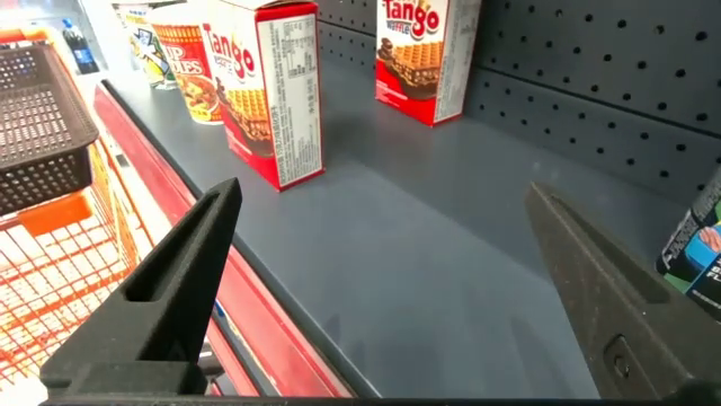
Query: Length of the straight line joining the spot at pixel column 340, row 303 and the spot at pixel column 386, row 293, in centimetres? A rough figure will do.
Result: 3 centimetres.
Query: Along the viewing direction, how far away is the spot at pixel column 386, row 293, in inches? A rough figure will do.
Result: 8 inches.
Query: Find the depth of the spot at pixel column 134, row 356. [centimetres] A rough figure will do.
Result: 6 centimetres.
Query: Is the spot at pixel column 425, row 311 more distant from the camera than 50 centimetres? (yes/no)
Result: No.
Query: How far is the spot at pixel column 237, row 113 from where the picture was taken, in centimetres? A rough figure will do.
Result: 28 centimetres.
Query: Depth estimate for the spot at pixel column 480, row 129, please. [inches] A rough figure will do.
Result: 14 inches.
